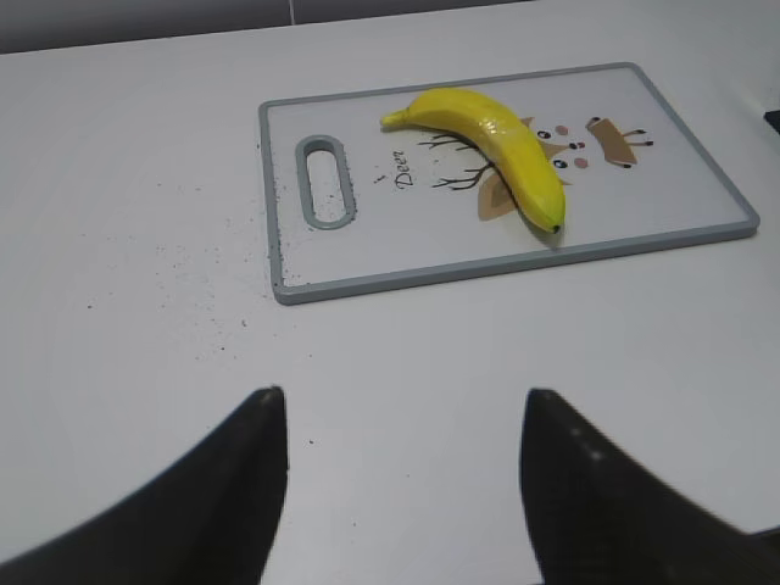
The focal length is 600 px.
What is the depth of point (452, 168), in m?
0.48
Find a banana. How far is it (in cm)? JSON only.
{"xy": [464, 112], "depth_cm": 48.6}
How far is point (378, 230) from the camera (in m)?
0.45
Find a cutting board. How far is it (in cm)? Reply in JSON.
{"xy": [374, 210], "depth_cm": 46.0}
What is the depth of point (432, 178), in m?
0.48
